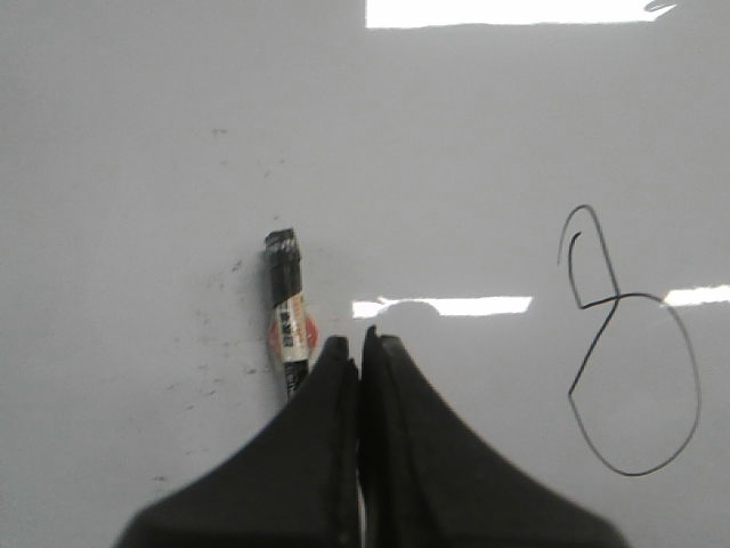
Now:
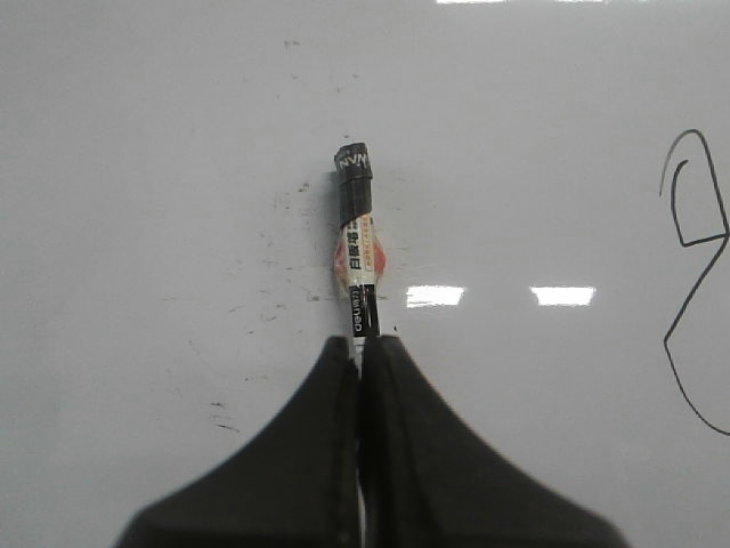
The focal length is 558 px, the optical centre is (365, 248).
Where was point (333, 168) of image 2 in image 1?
[264, 248]
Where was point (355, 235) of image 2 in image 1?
[287, 315]
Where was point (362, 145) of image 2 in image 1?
[290, 230]
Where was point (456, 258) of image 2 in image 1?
[382, 327]
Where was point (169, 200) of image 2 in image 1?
[107, 283]
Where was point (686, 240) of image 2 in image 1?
[583, 303]
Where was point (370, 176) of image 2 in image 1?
[299, 258]
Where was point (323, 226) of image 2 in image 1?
[256, 302]
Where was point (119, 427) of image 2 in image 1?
[64, 507]
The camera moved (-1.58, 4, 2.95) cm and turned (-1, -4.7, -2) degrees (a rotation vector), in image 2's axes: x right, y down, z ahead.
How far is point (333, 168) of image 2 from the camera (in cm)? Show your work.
In image 1: (264, 248)
Lens distortion: small
Without the rotation = (264, 248) rotated by (1, 4.7, 2) degrees = (311, 236)
Disparity in y = 236 - 168 = 68 px
Pixels from centre = 236 - 248 = -12 px
Depth = (focal length · move down - pixels from centre · move ahead) / disparity = (558 · 4 - (-12) · 2.95) / 68 = (2232 - (-35.4)) / 68 = 2267.4 / 68 = 33.3 cm
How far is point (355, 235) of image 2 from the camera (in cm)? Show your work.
In image 1: (287, 315)
Lens distortion: small
Without the rotation = (287, 315) rotated by (1, 4.7, 2) degrees = (331, 303)
Disparity in y = 303 - 235 = 68 px
Pixels from centre = 303 - 248 = 55 px
Depth = (focal length · move down - pixels from centre · move ahead) / disparity = (558 · 4 - 55 · 2.95) / 68 = (2232 - 162.25) / 68 = 2069.75 / 68 = 30.4 cm
